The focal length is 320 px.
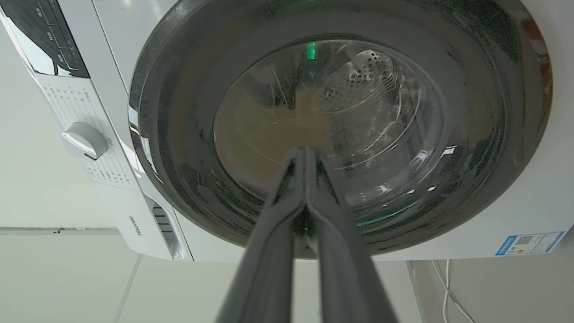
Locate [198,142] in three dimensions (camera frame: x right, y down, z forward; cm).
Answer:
(-11.3, -2.5, 41.4)

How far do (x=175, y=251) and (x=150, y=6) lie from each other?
464mm

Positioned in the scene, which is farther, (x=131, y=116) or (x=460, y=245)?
(x=460, y=245)

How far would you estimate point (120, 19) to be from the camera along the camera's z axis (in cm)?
35.3

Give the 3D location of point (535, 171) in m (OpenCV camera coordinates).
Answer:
(0.374, 0.016, 0.460)

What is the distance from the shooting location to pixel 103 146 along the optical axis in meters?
0.479

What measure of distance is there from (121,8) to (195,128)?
15.4cm

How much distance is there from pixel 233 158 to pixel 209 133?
69 millimetres

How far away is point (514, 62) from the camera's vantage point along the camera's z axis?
320 mm

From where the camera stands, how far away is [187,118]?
382mm

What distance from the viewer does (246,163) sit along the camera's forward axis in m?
0.481

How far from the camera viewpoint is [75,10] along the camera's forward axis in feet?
1.167

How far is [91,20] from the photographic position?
1.181 feet

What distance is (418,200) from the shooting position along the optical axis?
1.574 ft

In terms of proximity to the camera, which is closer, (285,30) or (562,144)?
(285,30)

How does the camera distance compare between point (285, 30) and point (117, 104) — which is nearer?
point (285, 30)

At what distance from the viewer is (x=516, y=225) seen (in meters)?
0.542

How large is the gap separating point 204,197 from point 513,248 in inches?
22.31

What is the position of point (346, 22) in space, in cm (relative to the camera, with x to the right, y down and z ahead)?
(5.8, -13.5, 30.0)

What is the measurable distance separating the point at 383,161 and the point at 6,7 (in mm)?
529

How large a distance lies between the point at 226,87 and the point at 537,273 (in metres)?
0.768
